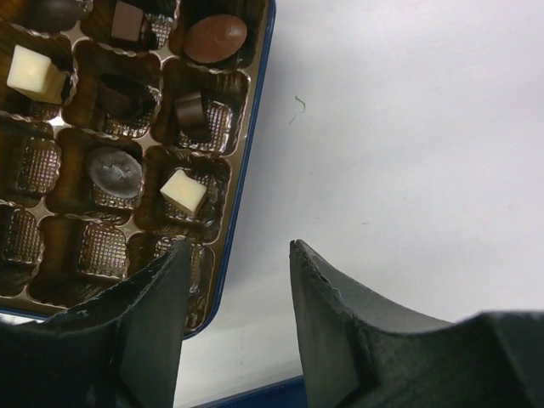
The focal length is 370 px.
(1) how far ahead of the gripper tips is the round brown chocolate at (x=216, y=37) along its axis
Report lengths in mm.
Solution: Roughly 118 mm ahead of the tips.
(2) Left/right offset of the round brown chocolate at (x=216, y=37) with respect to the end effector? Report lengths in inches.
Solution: Approximately 0.5 in to the left.
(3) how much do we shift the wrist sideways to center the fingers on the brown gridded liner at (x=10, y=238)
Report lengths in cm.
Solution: About 13.3 cm to the left, I think.
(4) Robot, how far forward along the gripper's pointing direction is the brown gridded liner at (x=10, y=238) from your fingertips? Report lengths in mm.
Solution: Still 37 mm.
